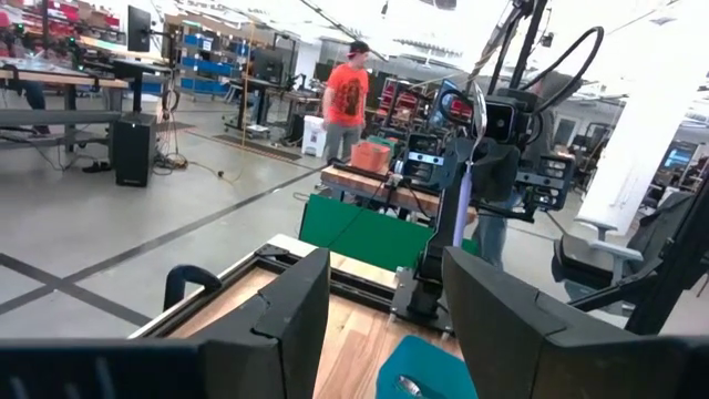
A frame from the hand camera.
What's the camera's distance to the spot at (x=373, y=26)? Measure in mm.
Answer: 4902 millimetres
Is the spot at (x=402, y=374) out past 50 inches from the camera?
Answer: no
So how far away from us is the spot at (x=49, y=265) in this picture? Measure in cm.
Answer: 196.4 centimetres
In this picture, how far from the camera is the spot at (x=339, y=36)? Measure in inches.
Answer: 199.4 inches
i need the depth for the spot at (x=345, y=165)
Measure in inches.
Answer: 77.5 inches
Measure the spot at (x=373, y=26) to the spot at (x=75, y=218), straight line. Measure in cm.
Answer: 413.6 centimetres
